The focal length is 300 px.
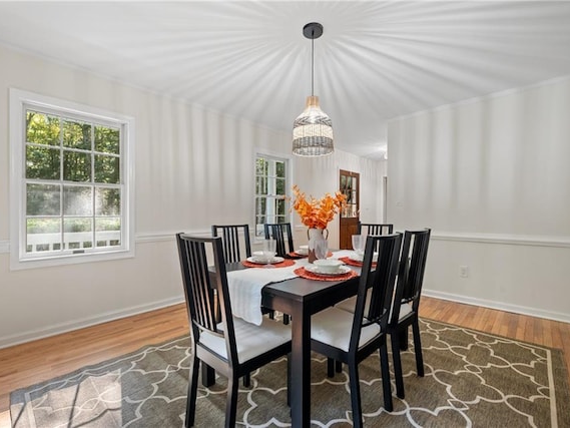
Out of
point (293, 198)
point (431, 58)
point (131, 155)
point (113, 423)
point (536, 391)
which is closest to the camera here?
point (113, 423)

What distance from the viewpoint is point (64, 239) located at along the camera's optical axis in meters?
2.80

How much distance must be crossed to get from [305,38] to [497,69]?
195 cm

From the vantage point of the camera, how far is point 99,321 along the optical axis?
2.93 m

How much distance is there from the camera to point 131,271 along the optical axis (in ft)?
10.5

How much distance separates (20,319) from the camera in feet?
8.21

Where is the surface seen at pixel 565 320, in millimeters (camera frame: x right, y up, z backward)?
(2857, -1081, -3050)

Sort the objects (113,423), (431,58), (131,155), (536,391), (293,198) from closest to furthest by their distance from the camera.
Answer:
(113,423), (536,391), (431,58), (131,155), (293,198)

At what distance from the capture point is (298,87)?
3262 millimetres

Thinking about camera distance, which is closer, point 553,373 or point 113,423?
point 113,423

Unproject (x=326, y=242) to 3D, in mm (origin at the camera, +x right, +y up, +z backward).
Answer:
(297, -203, -2156)

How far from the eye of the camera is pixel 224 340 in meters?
1.45

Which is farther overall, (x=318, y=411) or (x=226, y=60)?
(x=226, y=60)

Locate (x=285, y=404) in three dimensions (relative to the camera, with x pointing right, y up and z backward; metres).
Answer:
(0.00, -1.11, -1.74)

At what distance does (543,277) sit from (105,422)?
4.05 meters

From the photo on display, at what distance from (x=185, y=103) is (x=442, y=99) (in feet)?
10.2

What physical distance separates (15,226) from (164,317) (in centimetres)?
154

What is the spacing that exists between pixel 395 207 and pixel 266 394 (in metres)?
3.27

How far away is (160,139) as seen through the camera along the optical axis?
343 cm

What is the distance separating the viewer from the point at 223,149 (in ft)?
13.4

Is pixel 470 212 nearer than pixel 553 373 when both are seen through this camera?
No

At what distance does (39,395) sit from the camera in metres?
1.80

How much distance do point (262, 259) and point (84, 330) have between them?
197 centimetres
